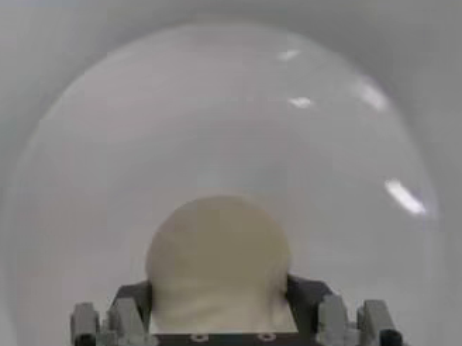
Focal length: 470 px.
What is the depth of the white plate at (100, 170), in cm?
33.2
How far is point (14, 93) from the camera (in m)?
0.31
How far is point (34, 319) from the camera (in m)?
0.30
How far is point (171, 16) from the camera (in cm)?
32.9
